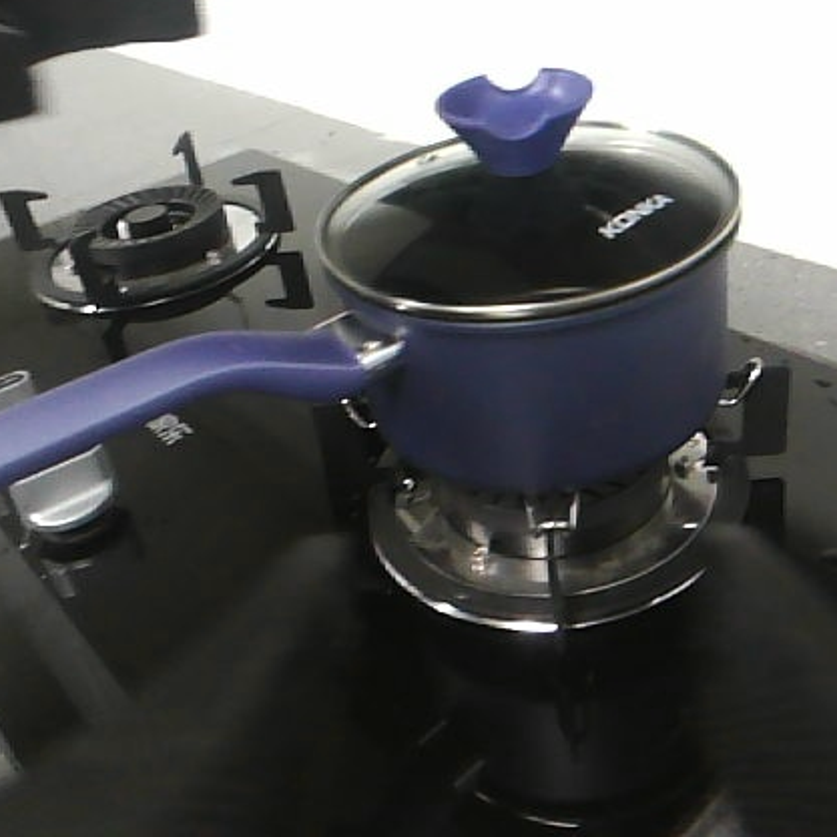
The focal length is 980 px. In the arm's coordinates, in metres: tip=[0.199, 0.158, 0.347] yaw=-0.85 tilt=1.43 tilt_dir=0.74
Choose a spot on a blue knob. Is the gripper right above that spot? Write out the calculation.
Blue knob: at (514, 129)
Spot straight below the gripper: below the picture
Error right in the picture ≈ -0.005 m
Error up in the picture ≈ 0.282 m
Picture right, in the arm's axes = (cos(yaw), sin(yaw)) = (cos(-0.85), sin(-0.85)) = (0.660, -0.751)
Picture up, in the arm's axes = (-sin(yaw), cos(yaw)) = (0.751, 0.660)
Move = error right × picture right + error up × picture up = -0.005 × (0.660, -0.751) + 0.282 × (0.751, 0.660) = (0.208, 0.190) m
Target = tip + move = (0.199, 0.158) + (0.208, 0.190) = (0.407, 0.348) m
Distance to move = √(0.208² + 0.190²) = 0.282 m
Lined up (within 0.02 m)? 0.282 ≥ 0.02, so no
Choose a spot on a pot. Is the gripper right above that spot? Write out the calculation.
Pot: at (559, 310)
Spot straight below the gripper: below the picture
Error right in the picture ≈ 0.004 m
Error up in the picture ≈ 0.206 m
Picture right, in the arm's axes = (cos(yaw), sin(yaw)) = (cos(-0.85), sin(-0.85)) = (0.660, -0.751)
Picture up, in the arm's axes = (-sin(yaw), cos(yaw)) = (0.751, 0.660)
Move = error right × picture right + error up × picture up = 0.004 × (0.660, -0.751) + 0.206 × (0.751, 0.660) = (0.157, 0.133) m
Target = tip + move = (0.199, 0.158) + (0.157, 0.133) = (0.356, 0.291) m
Distance to move = √(0.157² + 0.133²) = 0.206 m
Lined up (within 0.02 m)? 0.206 ≥ 0.02, so no
